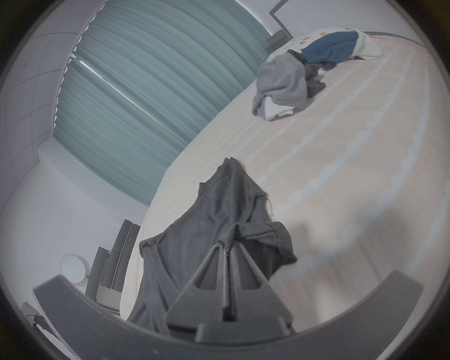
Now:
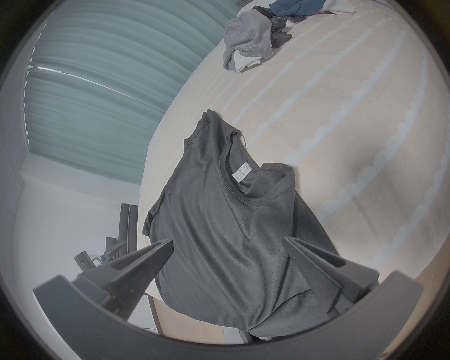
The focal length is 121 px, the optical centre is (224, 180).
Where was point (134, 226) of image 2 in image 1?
[130, 246]
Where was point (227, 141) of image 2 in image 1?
[249, 202]
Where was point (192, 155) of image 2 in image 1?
[205, 206]
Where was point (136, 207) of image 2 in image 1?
[137, 227]
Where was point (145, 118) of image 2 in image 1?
[168, 145]
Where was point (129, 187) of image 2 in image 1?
[137, 206]
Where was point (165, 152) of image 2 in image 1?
[178, 187]
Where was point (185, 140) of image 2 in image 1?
[201, 184]
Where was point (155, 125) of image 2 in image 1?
[176, 154]
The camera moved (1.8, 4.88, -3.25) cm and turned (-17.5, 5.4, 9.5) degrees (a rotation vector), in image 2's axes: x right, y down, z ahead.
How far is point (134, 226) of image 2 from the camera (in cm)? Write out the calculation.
Same point in image 1: (130, 246)
Lens distortion: too large to triangulate
Depth by eye: about 175.7 cm
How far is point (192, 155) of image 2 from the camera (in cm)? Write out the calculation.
Same point in image 1: (205, 206)
Lens distortion: small
Corrected for the turn = (205, 206) rotated by (17.5, -5.4, -9.5) degrees = (195, 173)
Parallax in y = 173 - 155 = 18 px
Pixels from centre = 173 - 180 = -7 px
Depth = (focal length * move down - pixels from centre * move ahead) / parallax = (121 * 4.88 - (-7) * (-3.25)) / 18 = (590.48 - 22.75) / 18 = 567.73 / 18 = 31.5 cm
